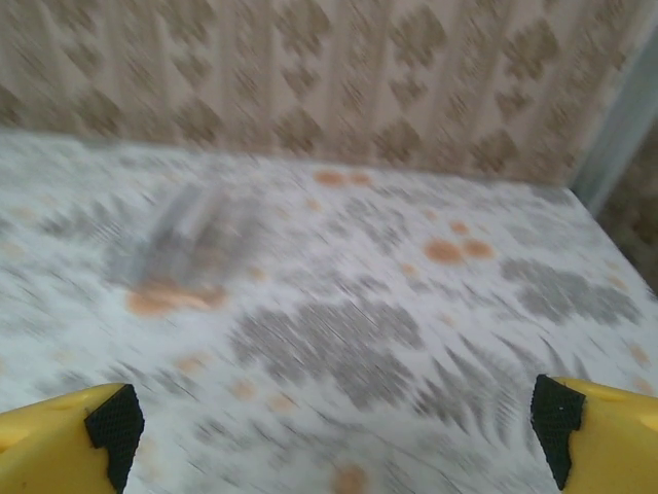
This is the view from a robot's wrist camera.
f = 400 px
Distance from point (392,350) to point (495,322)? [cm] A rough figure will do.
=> 10 centimetres
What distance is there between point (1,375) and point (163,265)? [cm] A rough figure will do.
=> 14 centimetres
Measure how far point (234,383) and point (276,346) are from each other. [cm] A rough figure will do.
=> 4 centimetres
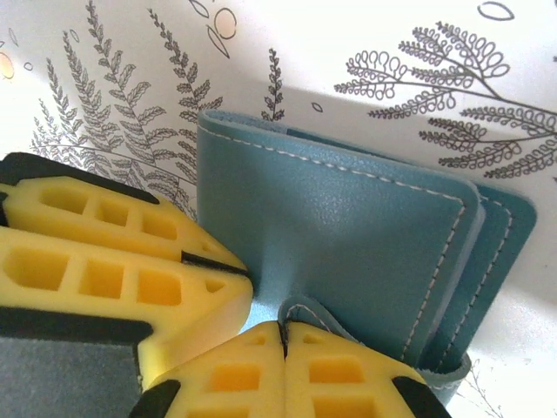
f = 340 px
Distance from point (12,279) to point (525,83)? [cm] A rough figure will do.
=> 10 centimetres
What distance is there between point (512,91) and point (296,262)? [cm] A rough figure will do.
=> 6 centimetres
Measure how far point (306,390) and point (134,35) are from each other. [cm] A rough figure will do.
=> 11 centimetres
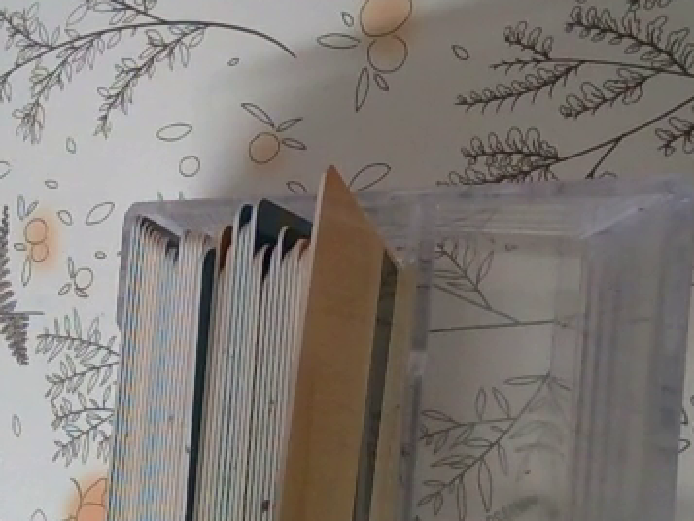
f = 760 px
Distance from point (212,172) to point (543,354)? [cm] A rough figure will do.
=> 9 centimetres
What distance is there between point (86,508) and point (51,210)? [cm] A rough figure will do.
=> 9 centimetres
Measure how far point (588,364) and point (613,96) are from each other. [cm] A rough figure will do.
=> 5 centimetres
